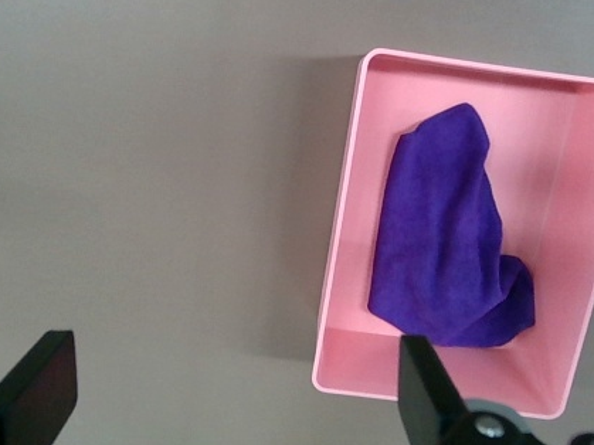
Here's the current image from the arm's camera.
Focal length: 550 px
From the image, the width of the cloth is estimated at 13 cm.
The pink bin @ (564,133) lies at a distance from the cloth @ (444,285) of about 20 cm.
